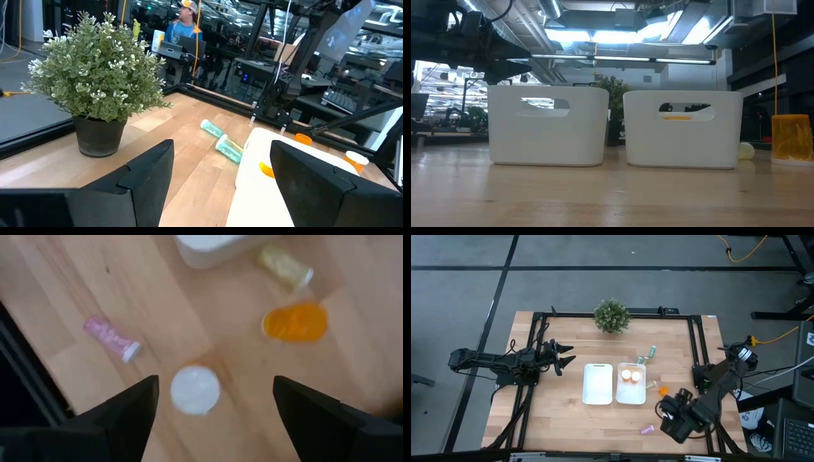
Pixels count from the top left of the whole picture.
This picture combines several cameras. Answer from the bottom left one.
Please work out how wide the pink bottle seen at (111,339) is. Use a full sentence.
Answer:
In reality, the pink bottle seen at (111,339) is 2.2 centimetres wide.
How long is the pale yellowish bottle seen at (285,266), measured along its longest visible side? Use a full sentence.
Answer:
At its longest, the pale yellowish bottle seen at (285,266) measures roughly 6.6 centimetres.
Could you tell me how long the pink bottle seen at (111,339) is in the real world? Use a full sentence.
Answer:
The physical length of the pink bottle seen at (111,339) comes to roughly 6.6 centimetres.
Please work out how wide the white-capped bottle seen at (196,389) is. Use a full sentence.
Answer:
The width across the white-capped bottle seen at (196,389) works out to 4.6 centimetres.
